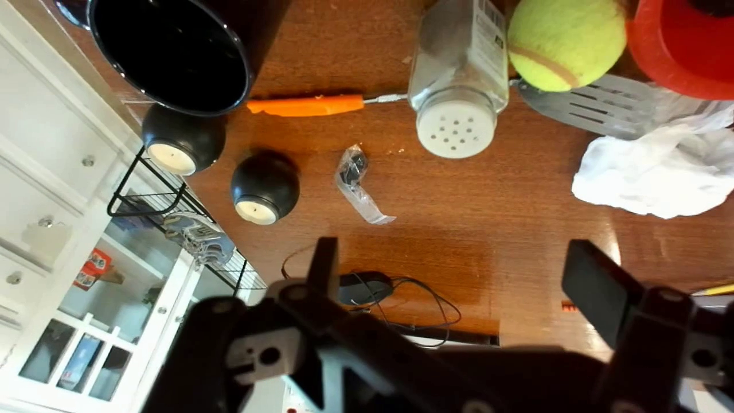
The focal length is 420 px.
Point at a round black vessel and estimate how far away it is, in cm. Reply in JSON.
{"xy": [269, 178], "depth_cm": 40.1}
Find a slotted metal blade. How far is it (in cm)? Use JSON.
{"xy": [602, 109], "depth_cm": 30.6}
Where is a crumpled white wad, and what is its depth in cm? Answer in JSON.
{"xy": [653, 172], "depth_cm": 33.0}
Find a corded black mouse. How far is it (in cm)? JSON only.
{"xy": [366, 287], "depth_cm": 61.0}
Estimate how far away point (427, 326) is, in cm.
76.9
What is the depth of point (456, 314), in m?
0.707
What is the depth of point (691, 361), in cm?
11.4
